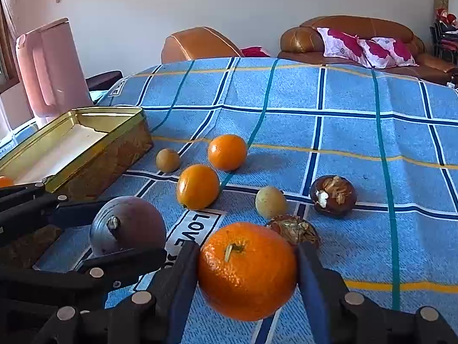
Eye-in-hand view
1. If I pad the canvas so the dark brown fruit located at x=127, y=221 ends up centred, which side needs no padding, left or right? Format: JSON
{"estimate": "right"}
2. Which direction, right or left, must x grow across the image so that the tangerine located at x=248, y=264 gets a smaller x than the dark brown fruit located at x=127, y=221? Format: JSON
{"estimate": "left"}
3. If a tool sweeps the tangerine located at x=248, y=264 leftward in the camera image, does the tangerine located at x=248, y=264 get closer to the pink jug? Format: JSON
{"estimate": "yes"}
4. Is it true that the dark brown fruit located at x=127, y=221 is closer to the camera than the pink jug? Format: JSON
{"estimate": "yes"}
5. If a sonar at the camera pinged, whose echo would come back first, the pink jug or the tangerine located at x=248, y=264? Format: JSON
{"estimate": "the tangerine"}
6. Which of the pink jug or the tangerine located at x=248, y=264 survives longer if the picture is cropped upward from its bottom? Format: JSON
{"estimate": "the pink jug"}
